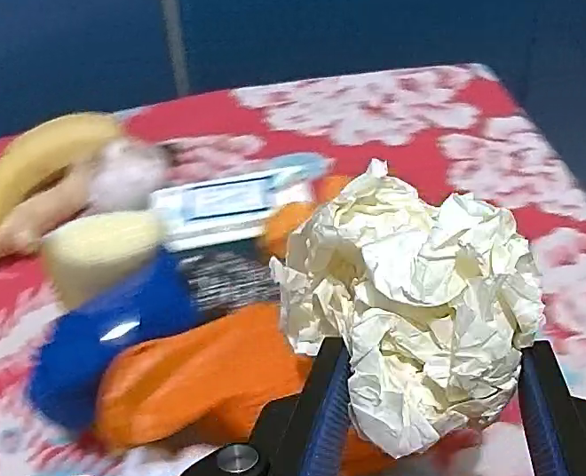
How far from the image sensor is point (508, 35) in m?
0.645

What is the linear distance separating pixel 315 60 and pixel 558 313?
0.429 m

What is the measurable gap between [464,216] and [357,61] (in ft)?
1.759

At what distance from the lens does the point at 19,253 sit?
0.320 m

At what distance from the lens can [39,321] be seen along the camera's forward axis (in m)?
0.282

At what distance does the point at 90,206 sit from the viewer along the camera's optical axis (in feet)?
1.104

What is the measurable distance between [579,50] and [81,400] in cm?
79.1

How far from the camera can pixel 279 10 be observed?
21.09 inches

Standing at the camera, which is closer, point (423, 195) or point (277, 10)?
point (423, 195)

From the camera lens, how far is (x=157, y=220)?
21.7cm

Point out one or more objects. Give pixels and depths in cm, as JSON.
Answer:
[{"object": "small table", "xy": [498, 138], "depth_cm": 35.5}, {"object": "banana", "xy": [27, 173], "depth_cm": 33.9}, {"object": "blue wrapper", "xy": [116, 324], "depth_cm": 19.1}, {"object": "flat white packet", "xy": [226, 203], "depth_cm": 30.1}, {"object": "orange plastic bag", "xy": [195, 386], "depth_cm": 17.6}]

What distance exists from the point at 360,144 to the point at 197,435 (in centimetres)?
23.6

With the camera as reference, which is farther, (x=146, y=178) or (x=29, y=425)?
(x=146, y=178)

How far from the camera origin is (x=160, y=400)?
0.178 metres

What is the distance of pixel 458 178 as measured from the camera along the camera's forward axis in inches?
12.98

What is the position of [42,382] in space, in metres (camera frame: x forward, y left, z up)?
(0.182, 0.095, -0.052)

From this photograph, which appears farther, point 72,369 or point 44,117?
point 44,117

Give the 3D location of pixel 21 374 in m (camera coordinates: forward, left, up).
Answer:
(0.259, 0.147, -0.070)
